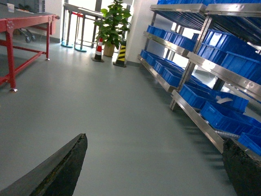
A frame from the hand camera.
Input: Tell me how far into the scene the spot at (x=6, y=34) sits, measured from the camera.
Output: 1.60m.
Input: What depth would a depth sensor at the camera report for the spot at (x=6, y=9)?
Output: 2.08m.
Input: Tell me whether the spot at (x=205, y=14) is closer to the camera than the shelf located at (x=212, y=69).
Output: No.
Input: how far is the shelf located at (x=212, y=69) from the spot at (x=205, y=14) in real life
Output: 0.86m.
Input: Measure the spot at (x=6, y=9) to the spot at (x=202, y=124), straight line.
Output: 2.78m.
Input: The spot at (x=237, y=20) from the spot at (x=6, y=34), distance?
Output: 2.37m.
